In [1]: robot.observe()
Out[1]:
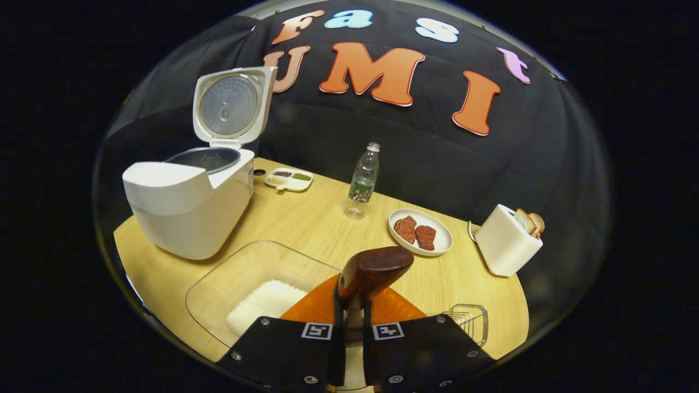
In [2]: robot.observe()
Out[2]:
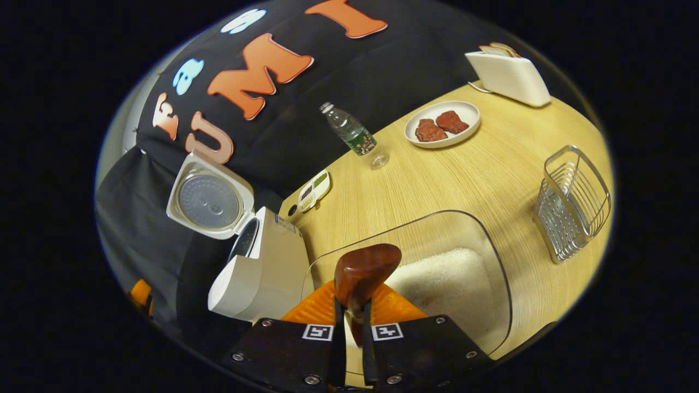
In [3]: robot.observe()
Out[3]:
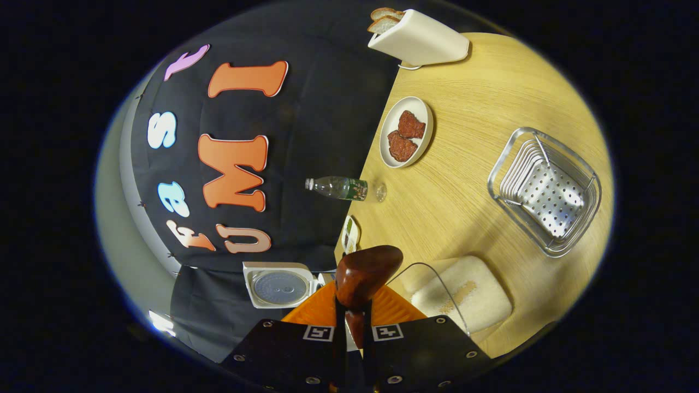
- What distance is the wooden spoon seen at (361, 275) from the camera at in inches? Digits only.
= 3.3
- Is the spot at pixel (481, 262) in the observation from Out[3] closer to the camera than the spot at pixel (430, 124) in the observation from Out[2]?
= yes
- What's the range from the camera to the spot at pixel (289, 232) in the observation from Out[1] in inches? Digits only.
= 14.7
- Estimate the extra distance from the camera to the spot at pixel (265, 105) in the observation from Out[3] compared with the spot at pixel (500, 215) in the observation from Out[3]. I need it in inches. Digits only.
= 11.2
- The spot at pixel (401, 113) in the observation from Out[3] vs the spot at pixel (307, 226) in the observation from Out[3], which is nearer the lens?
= spot at pixel (401, 113) in the observation from Out[3]
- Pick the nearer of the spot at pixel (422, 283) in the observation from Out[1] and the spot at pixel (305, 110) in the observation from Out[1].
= spot at pixel (422, 283) in the observation from Out[1]
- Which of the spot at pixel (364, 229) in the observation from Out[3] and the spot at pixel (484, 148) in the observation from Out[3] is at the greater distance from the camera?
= spot at pixel (364, 229) in the observation from Out[3]
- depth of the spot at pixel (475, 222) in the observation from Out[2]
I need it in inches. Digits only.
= 7.5
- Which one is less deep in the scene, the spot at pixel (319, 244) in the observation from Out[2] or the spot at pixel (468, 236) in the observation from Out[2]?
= spot at pixel (468, 236) in the observation from Out[2]
